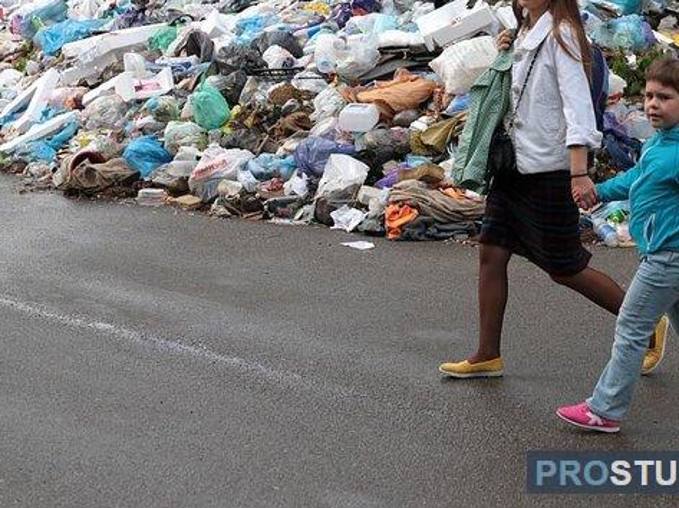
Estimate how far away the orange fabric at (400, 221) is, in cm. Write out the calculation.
Edge pixels: (397, 202), (397, 240)
Real size: about 22.4 cm
Size in the image = 240 - 202 = 38 px
Focal length: about 1500 px
Depth = focal length * real size / size in the image = 1500 * 22.4 / 38 = 884.2 cm
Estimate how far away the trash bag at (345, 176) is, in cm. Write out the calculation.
Edge pixels: (321, 176), (367, 176)
Real size: about 29.9 cm
Size in the image = 367 - 321 = 46 px
Depth = focal length * real size / size in the image = 1500 * 29.9 / 46 = 975.0 cm
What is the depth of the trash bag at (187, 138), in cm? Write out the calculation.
Edge pixels: (162, 138), (207, 138)
Real size: about 32.9 cm
Size in the image = 207 - 162 = 45 px
Depth = focal length * real size / size in the image = 1500 * 32.9 / 45 = 1096.7 cm
